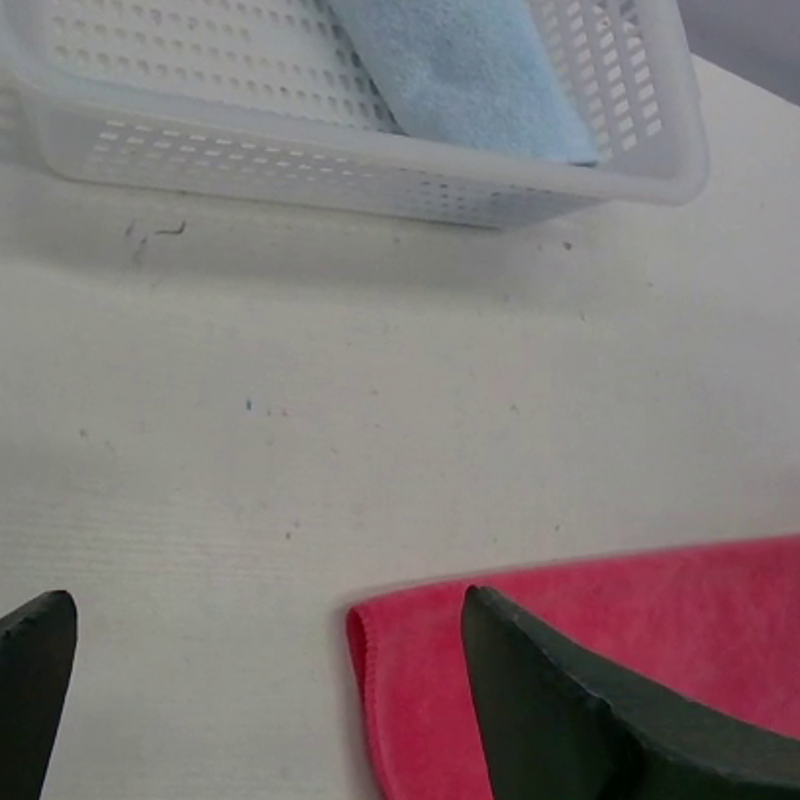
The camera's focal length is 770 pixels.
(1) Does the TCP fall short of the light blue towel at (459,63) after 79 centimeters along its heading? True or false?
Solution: False
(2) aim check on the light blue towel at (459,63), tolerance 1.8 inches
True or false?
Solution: False
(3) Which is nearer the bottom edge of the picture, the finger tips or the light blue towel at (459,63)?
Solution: The finger tips
